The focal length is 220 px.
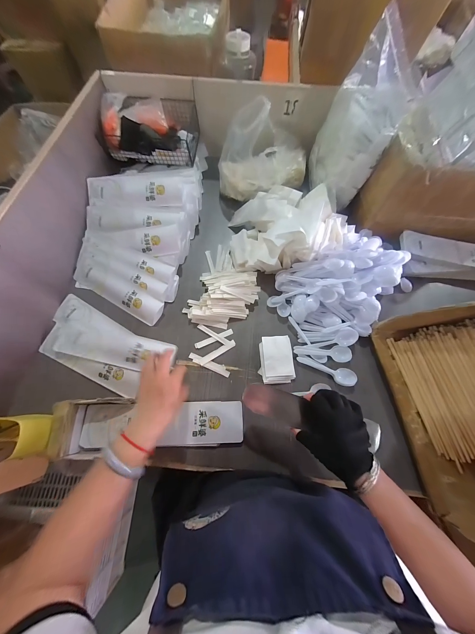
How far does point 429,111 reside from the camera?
0.49m

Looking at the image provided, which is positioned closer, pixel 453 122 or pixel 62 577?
pixel 62 577

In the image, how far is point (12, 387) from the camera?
1.564 feet

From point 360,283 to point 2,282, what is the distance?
762mm

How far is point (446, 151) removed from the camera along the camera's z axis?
44.8cm

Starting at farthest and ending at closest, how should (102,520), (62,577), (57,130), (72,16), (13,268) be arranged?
1. (72,16)
2. (57,130)
3. (13,268)
4. (102,520)
5. (62,577)

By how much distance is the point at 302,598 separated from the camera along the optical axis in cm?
17.5

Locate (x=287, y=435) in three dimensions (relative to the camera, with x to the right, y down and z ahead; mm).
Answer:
(104, 247, 453)

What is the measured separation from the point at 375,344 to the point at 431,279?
27.4cm

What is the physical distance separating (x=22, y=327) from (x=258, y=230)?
622 millimetres

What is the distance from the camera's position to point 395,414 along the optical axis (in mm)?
463

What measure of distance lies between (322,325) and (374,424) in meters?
0.22

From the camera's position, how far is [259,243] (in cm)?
57.2

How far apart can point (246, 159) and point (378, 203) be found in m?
0.35

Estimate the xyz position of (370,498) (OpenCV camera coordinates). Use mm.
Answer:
(186, 253, 302)

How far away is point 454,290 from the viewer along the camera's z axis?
1.959 ft

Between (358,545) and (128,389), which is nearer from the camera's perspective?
(358,545)

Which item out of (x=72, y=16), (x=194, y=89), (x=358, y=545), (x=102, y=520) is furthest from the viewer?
(x=72, y=16)

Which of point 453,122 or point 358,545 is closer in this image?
point 358,545

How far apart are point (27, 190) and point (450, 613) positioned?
0.90 meters

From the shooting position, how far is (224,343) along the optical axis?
520 mm

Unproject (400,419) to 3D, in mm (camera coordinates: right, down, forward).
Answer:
(342, 216, 453)

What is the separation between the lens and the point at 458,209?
54.3cm
